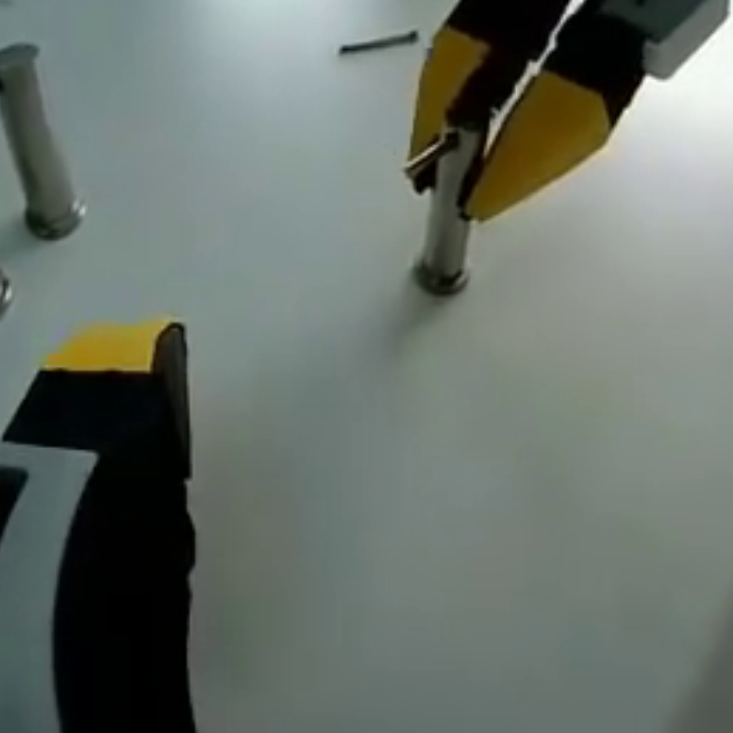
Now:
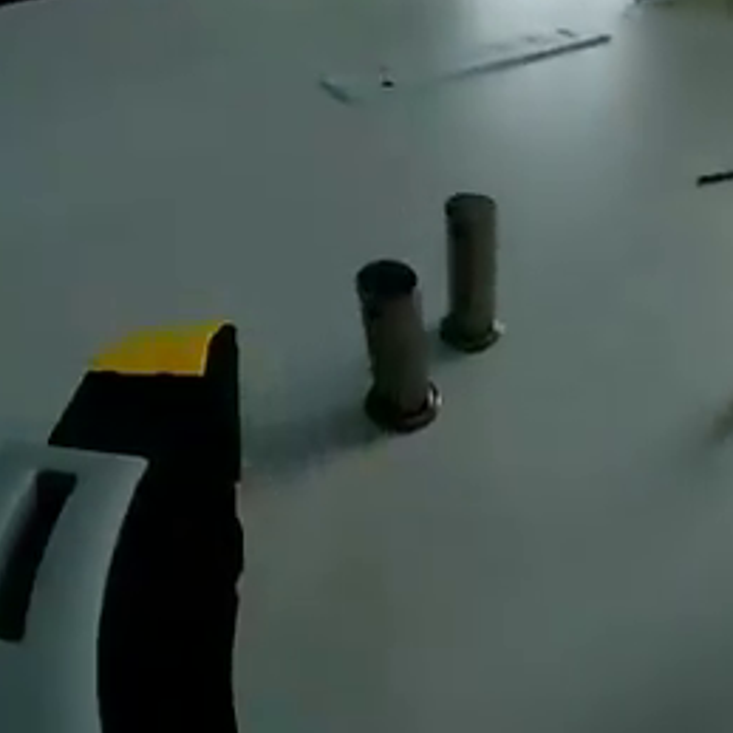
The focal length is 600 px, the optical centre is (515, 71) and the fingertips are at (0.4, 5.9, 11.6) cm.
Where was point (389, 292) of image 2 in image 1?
out of view
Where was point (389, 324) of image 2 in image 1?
out of view
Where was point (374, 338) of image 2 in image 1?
out of view
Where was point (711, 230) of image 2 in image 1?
[344, 99]
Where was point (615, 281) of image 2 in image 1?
[218, 156]
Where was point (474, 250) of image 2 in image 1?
[19, 112]
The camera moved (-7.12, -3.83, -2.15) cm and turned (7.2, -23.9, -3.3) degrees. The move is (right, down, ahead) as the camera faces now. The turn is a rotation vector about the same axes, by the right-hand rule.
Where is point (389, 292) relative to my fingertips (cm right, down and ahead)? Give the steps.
Same point in image 1: out of view, so can't triangulate
Estimated depth ≈ 16.5 cm
Right of the camera ≈ -3.7 cm
Down from the camera ≈ 6.5 cm
Offset = (right, down, depth) - fingertips = (-3.7, 6.5, 16.5) - (0.4, 5.9, 11.6) = (-4.1, 0.6, 4.9) cm
Between the fingers? no
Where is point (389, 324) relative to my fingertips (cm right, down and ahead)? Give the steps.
Same point in image 1: out of view, so can't triangulate
Estimated depth ≈ 16.6 cm
Right of the camera ≈ -3.8 cm
Down from the camera ≈ 7.6 cm
Offset = (right, down, depth) - fingertips = (-3.8, 7.6, 16.6) - (0.4, 5.9, 11.6) = (-4.2, 1.7, 5.0) cm
Between the fingers? no
